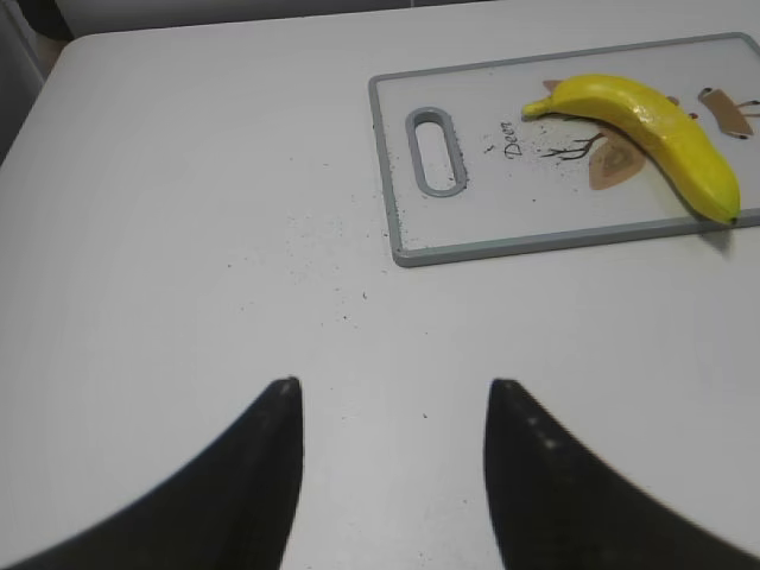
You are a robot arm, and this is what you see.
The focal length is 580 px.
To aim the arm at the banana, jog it 0.210 m right and 0.010 m up.
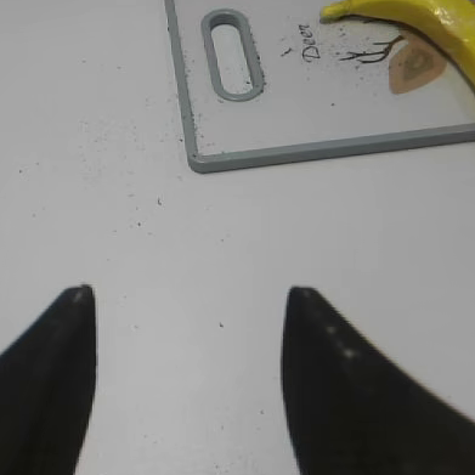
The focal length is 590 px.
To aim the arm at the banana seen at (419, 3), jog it 0.183 m right and 0.033 m up.
